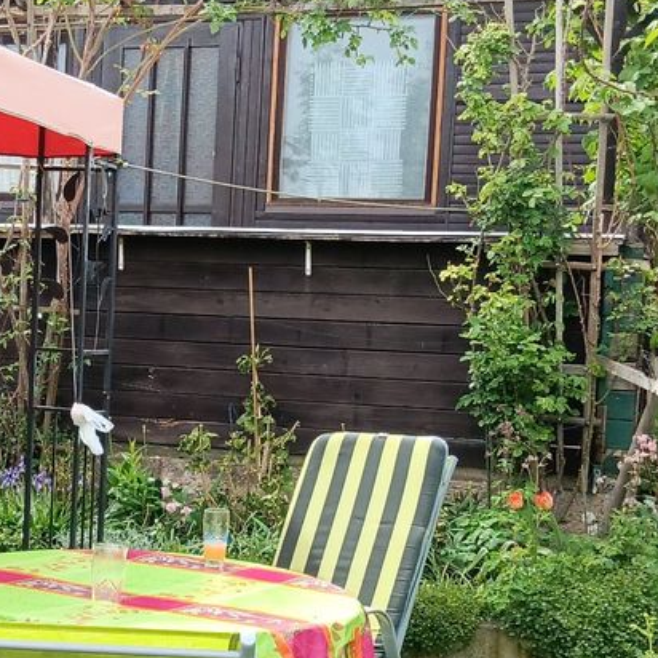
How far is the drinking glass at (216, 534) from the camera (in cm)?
380.7
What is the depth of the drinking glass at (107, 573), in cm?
347.7
